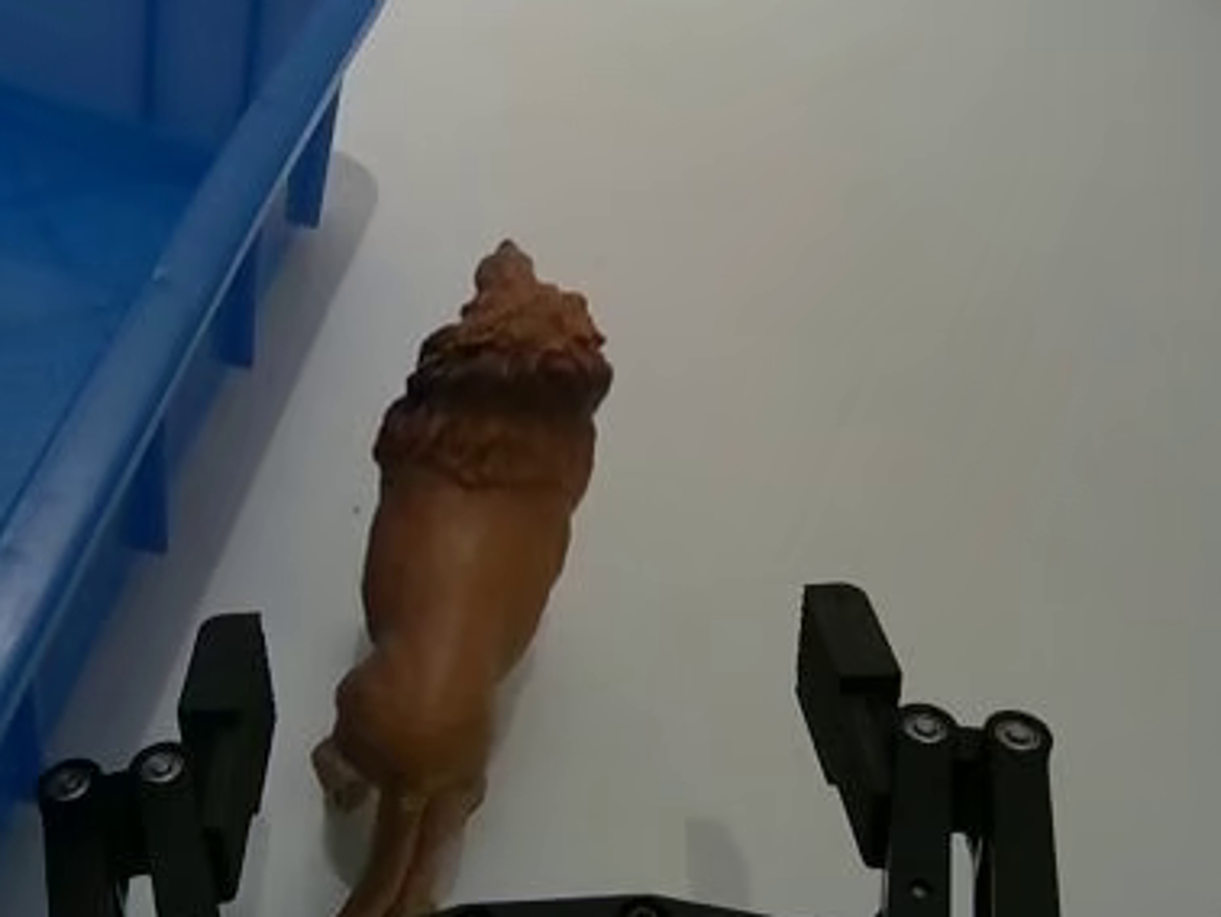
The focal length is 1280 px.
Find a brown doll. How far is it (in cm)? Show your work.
Location: (469, 505)
Endpoints: (363, 576), (533, 628)
Span in pixels = sqrt((533 - 363)**2 + (628 - 576)**2) = 178 px
Real span ~ 2.6 cm
Depth = focal length * real span / span in pixels = 1280 * 2.6 / 178 = 18.7 cm
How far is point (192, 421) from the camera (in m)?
0.244
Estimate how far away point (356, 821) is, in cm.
20.7
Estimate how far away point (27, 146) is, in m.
0.290
